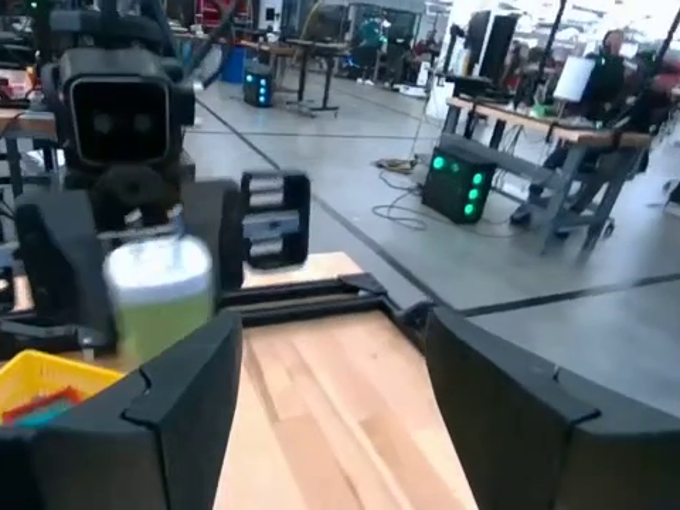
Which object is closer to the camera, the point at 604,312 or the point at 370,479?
the point at 370,479

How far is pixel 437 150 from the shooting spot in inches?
145.13

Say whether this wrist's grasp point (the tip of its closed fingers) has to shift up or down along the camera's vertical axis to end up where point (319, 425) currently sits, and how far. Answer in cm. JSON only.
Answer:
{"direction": "down", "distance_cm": 16.5}

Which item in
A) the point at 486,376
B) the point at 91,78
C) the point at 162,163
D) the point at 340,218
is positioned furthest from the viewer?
the point at 340,218

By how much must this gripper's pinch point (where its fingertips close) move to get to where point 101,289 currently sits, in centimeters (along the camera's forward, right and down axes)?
(4.3, -8.3, -0.6)

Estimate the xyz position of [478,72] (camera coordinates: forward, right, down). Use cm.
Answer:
(401.3, 116.2, -154.7)

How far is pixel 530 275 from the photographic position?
2.982 m

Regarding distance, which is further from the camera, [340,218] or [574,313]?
[340,218]

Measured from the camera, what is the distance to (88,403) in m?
0.061

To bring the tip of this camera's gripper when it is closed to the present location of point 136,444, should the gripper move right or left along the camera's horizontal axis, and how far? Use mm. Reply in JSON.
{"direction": "left", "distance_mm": 23}

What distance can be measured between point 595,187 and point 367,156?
7.345 ft

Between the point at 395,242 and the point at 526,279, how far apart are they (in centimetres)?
81.7

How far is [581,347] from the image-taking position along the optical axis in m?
2.349

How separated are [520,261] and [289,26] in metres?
4.346

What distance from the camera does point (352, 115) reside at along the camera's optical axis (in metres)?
6.302

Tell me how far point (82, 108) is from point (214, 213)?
7.6 cm

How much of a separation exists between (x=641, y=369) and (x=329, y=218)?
1.958 m

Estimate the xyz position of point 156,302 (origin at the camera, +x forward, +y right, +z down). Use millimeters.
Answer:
(134, -55, 14)

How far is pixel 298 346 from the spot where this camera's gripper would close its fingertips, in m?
0.512

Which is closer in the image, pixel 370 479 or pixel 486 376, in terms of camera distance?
pixel 486 376

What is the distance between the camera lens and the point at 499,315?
2.493 meters

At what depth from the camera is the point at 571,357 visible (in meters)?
2.246

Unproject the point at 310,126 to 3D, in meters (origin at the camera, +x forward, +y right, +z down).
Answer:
(5.663, -0.368, -1.583)

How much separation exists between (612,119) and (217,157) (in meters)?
2.985

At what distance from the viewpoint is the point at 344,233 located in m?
3.110

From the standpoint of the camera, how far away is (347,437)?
0.488 meters

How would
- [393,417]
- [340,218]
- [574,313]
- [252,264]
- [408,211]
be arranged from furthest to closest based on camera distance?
[408,211] → [340,218] → [574,313] → [393,417] → [252,264]
